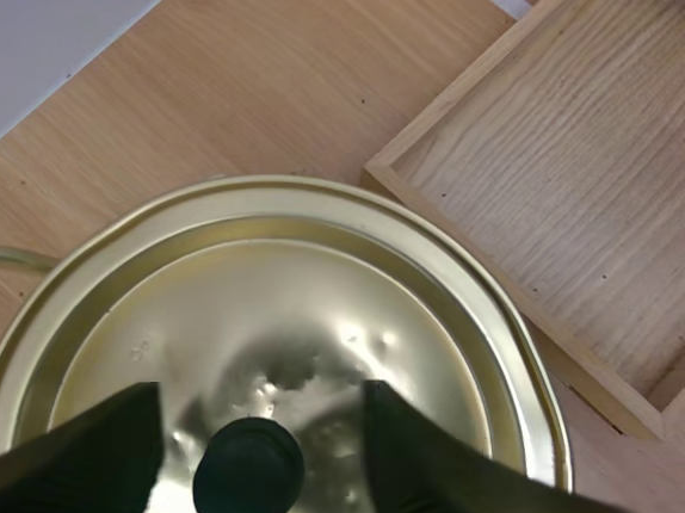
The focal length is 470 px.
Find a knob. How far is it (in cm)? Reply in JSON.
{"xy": [250, 476], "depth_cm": 10.4}
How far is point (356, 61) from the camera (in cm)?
23.4
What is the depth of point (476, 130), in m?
0.22
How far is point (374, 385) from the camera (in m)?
0.11
